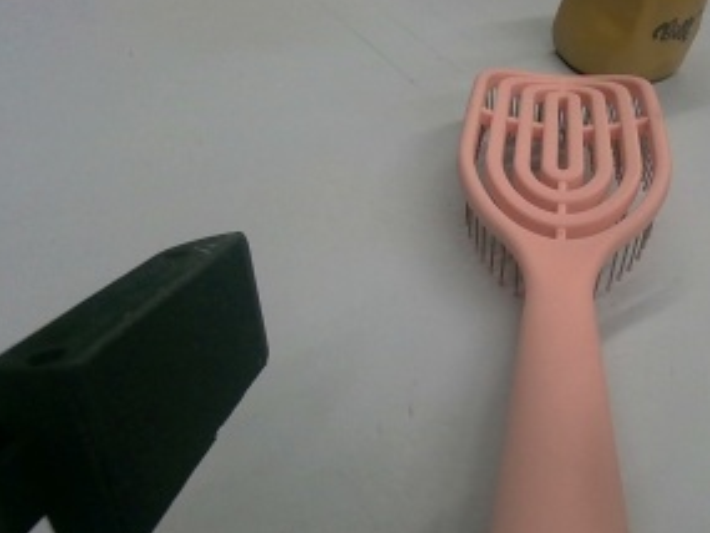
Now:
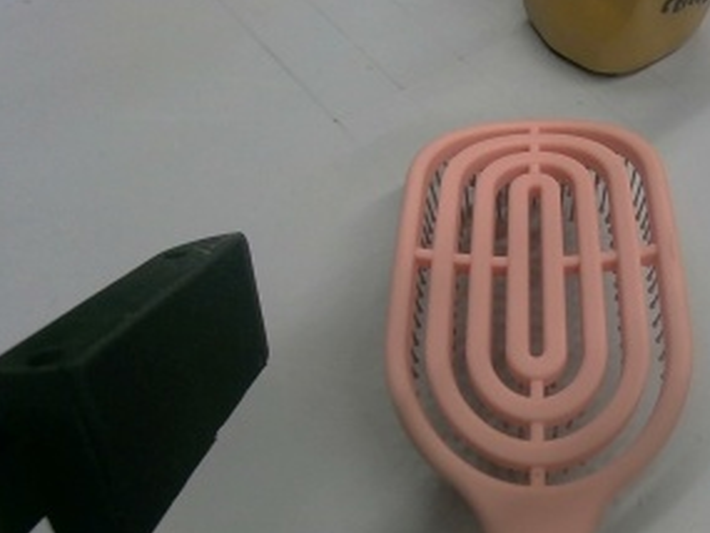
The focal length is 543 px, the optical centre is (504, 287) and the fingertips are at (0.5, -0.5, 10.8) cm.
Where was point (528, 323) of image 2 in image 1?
[557, 153]
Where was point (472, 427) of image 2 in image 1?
[516, 200]
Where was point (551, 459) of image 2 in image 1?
[571, 223]
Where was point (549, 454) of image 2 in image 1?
[570, 221]
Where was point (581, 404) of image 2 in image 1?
[592, 195]
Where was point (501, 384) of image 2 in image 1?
[538, 182]
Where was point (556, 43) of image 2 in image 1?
[576, 61]
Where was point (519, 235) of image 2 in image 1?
[552, 116]
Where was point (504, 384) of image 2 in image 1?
[539, 182]
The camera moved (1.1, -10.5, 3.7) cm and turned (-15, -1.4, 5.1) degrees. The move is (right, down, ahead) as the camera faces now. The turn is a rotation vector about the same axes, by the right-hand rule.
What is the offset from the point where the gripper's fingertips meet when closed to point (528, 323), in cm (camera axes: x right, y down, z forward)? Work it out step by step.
Match in image 1: (557, 153)
Lens distortion: small
Corrected for the turn = (557, 153) rotated by (15, 1.4, -5.1) degrees = (557, -18)
Disparity in y = -18 - 323 = -341 px
Pixels from centre = -18 - 287 = -305 px
Depth = (focal length * move down - pixels from centre * move ahead) / disparity = (543 * (-10.5) - (-305) * 3.7) / (-341) = (-5701.5 - (-1128.5)) / (-341) = -4573 / (-341) = 13.4 cm
Right of the camera = (x - centre x) * depth / focal length = (528 - 504) * 13.4 / 543 = 0.6 cm
Down from the camera = (y - centre y) * depth / focal length = (323 - 287) * 13.4 / 543 = 0.9 cm
From the fingertips = (right, down, depth) - fingertips = (0.6, 0.9, 13.4) - (0.5, -0.5, 10.8) = (0.1, 1.4, 2.6) cm
Between the fingers? no
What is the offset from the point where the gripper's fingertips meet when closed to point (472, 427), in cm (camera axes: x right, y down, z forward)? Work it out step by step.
Match in image 1: (516, 200)
Lens distortion: small
Corrected for the turn = (516, 200) rotated by (15, 1.4, -5.1) degrees = (516, 43)
Disparity in y = 43 - 427 = -384 px
Pixels from centre = 43 - 287 = -244 px
Depth = (focal length * move down - pixels from centre * move ahead) / disparity = (543 * (-10.5) - (-244) * 3.7) / (-384) = (-5701.5 - (-902.8)) / (-384) = -4798.7 / (-384) = 12.5 cm
Right of the camera = (x - centre x) * depth / focal length = (472 - 504) * 12.5 / 543 = -0.7 cm
Down from the camera = (y - centre y) * depth / focal length = (427 - 287) * 12.5 / 543 = 3.2 cm
From the fingertips = (right, down, depth) - fingertips = (-0.7, 3.2, 12.5) - (0.5, -0.5, 10.8) = (-1.2, 3.7, 1.7) cm
Between the fingers? no
